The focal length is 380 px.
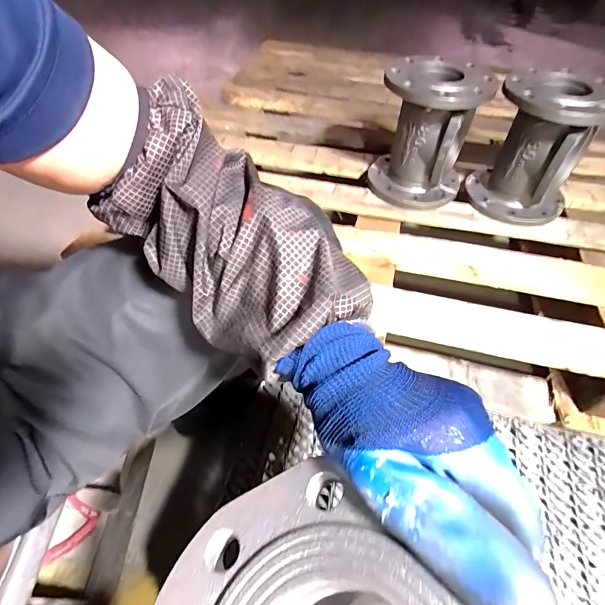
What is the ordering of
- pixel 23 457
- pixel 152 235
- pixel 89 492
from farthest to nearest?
pixel 89 492, pixel 23 457, pixel 152 235

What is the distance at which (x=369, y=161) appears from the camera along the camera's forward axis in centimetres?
87.9

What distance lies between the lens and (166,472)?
0.616 metres

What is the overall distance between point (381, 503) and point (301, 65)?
1445mm

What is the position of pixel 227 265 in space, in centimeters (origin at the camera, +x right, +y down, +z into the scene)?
(-4.8, -2.4, 24.2)

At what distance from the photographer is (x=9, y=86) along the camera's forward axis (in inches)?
6.44

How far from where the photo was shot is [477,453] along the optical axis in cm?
16.6

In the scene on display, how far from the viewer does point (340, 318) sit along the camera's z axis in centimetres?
21.9

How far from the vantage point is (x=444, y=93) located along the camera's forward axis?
616 mm

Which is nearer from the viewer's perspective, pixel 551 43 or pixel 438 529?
pixel 438 529

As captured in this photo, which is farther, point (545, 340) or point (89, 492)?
point (545, 340)

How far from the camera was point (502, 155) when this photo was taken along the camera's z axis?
0.835m

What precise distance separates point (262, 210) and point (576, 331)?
1.870 ft

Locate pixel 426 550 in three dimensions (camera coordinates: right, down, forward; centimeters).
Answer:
(5.0, 10.0, 15.3)

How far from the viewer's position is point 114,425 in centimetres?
33.2

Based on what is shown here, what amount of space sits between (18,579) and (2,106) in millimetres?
392

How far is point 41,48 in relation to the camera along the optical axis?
0.170 metres

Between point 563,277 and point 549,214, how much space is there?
0.573ft

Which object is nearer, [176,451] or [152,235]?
[152,235]

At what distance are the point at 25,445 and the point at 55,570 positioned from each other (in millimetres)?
364

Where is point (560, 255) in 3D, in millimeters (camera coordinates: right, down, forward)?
(469, -85, 689)

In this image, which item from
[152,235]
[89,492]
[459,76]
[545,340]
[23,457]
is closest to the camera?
[152,235]

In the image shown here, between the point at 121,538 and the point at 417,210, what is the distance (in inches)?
29.69
